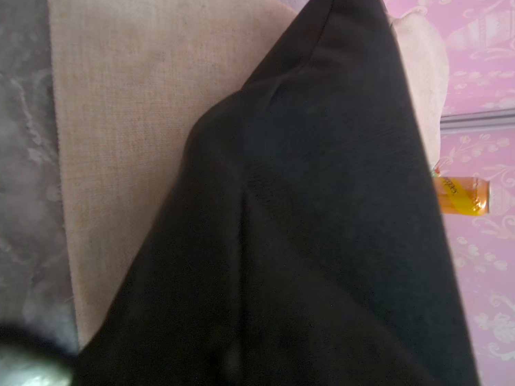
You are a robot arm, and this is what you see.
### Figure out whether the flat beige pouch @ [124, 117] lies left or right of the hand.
left

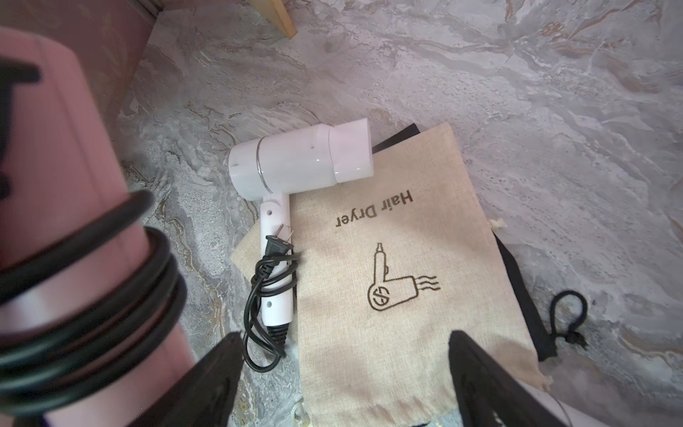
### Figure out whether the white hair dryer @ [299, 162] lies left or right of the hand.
left

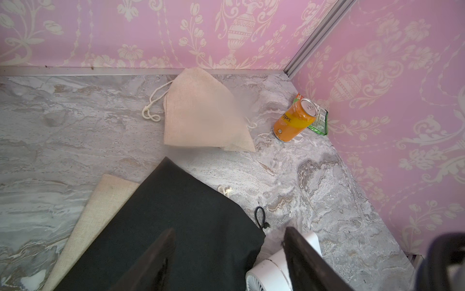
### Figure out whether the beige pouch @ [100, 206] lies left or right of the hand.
left

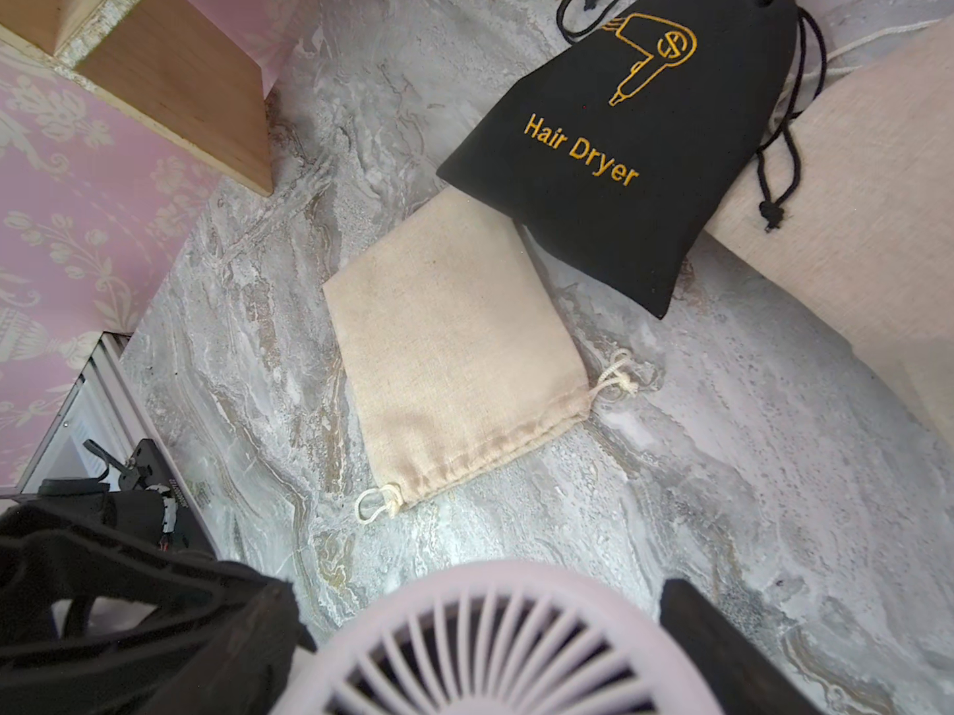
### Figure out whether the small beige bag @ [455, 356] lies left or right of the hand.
left

